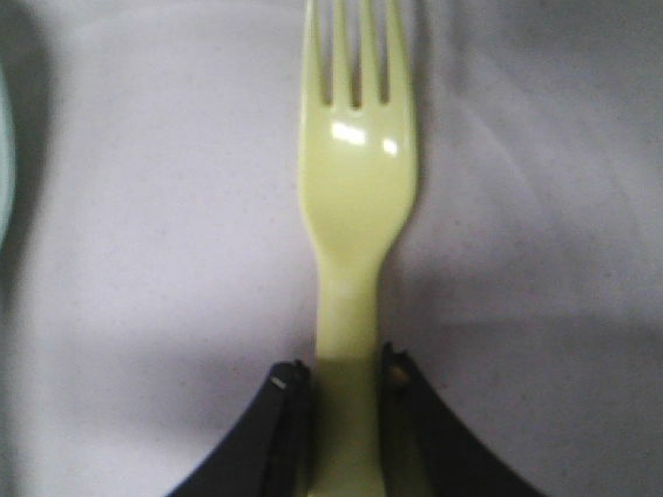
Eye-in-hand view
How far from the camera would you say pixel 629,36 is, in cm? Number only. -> 12.0
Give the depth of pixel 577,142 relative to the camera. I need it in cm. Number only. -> 12.2
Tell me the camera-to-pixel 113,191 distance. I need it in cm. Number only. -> 13.2
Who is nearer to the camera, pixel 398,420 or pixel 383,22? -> pixel 398,420
